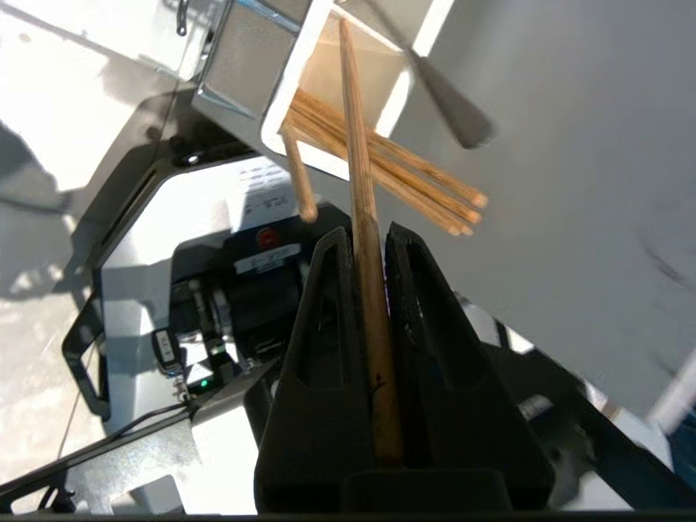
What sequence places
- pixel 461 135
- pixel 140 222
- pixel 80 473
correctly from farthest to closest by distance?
pixel 140 222 > pixel 80 473 > pixel 461 135

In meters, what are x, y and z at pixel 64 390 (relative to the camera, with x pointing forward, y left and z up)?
(0.858, 0.531, -0.243)

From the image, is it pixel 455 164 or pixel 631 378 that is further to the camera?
pixel 455 164

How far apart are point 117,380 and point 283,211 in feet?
1.10

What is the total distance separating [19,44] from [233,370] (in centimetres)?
56.7

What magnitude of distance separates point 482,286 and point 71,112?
0.70 metres

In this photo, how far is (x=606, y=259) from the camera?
20.5cm

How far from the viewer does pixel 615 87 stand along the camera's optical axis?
21.2cm

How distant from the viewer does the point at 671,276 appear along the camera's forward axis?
0.609 feet

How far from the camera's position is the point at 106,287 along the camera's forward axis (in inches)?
23.30

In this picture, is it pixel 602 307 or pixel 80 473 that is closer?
pixel 602 307

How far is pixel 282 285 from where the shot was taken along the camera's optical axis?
74.9 cm

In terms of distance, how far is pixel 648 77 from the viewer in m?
0.20

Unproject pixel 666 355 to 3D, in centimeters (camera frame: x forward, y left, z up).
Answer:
(18.3, -12.1, -3.6)

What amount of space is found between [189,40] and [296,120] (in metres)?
0.38

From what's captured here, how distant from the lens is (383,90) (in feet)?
0.96

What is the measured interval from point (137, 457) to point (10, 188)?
1.707ft

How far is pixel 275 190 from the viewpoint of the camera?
2.112ft

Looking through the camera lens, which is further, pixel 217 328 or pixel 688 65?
pixel 217 328

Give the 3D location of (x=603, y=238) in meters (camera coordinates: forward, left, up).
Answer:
(0.207, -0.110, 0.010)

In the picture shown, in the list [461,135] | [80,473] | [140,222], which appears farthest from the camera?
[140,222]

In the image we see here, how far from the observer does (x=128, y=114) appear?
735mm

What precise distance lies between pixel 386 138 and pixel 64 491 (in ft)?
1.28
